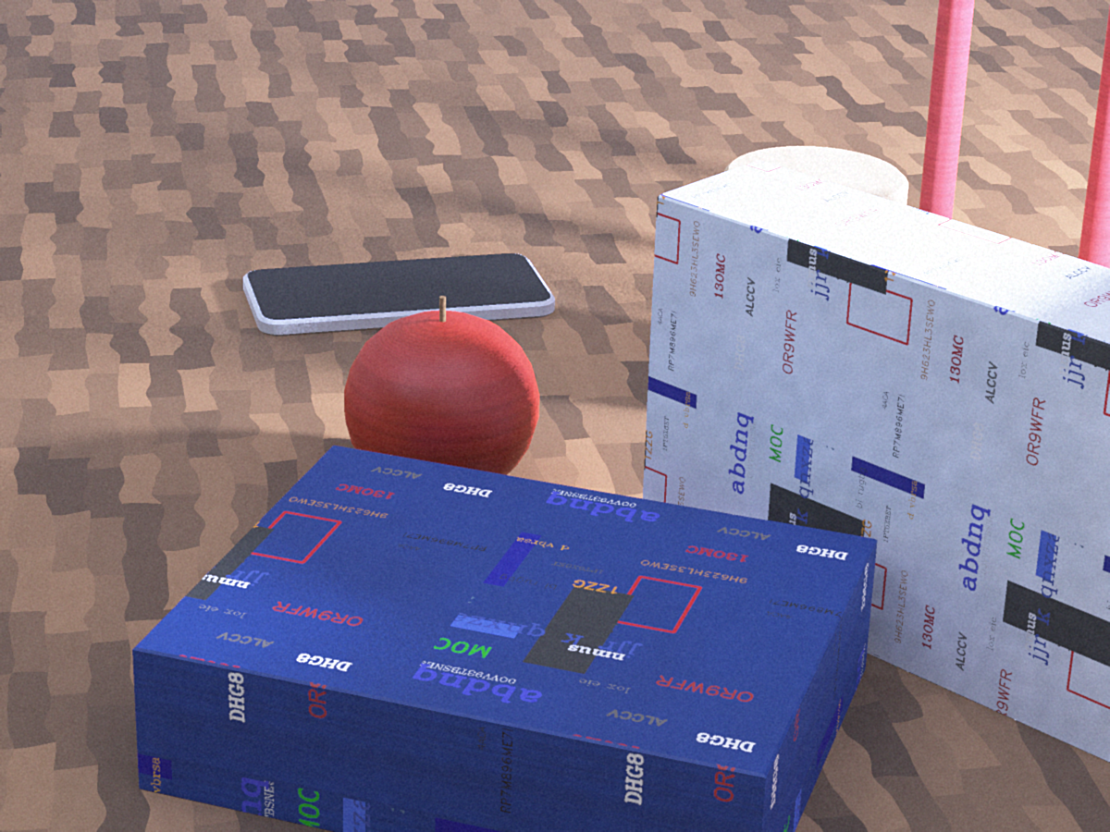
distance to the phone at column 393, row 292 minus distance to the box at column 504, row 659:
40.0 centimetres
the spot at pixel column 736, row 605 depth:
82.0 centimetres
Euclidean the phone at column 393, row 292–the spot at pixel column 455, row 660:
42.6 centimetres
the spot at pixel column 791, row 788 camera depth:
77.4 centimetres
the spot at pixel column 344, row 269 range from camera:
120.9 centimetres
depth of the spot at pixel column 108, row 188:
132.9 centimetres
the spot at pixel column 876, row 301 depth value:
84.9 centimetres
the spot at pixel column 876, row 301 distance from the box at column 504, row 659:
18.3 centimetres
